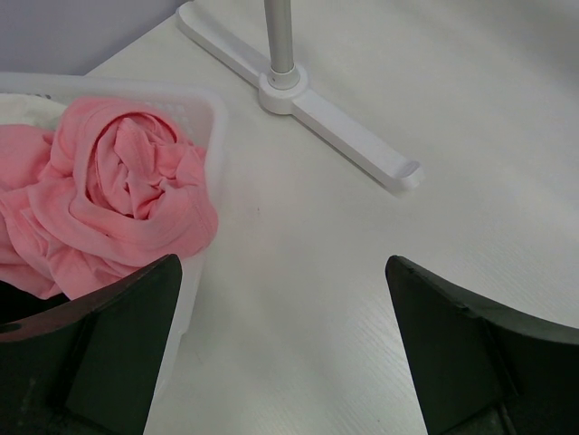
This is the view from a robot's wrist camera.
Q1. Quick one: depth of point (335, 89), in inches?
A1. 16.3 inches or so.

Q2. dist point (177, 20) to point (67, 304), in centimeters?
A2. Roughly 47.2 centimeters in a straight line.

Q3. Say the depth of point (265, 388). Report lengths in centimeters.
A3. It's about 31.5 centimeters away.

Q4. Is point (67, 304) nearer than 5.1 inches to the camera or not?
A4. yes

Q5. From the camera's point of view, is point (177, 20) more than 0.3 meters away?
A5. yes

